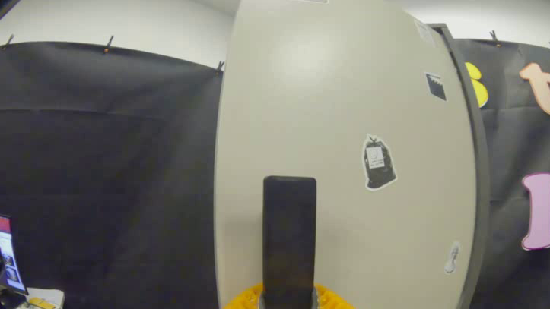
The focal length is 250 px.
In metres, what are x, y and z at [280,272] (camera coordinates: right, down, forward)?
(0.002, 0.069, 0.112)

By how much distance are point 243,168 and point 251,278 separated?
3.14 inches

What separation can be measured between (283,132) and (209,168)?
565 millimetres

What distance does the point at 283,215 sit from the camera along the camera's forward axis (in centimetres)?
11.7

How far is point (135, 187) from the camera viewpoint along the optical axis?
1.834 feet

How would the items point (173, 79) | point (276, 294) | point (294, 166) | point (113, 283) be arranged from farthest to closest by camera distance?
point (173, 79)
point (113, 283)
point (294, 166)
point (276, 294)

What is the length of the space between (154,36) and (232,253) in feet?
4.097

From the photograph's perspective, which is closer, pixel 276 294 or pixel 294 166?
pixel 276 294

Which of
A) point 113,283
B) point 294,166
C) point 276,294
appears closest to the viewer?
point 276,294

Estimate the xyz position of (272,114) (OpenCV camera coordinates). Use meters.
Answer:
(-0.002, -0.033, 0.170)

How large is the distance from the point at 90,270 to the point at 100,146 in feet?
1.134

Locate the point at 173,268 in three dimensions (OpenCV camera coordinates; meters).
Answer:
(-0.285, 0.339, 0.551)

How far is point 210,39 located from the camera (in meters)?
1.189

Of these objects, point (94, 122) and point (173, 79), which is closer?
point (94, 122)

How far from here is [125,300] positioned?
1.464ft

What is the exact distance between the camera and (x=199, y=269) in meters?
0.582

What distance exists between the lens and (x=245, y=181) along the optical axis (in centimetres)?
15.1

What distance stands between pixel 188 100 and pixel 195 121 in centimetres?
8.8

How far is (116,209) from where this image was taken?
20.13 inches

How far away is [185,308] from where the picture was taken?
520mm

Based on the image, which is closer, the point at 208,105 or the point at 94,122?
the point at 94,122

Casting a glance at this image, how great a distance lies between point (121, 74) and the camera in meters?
0.551

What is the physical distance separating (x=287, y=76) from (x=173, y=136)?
567 mm
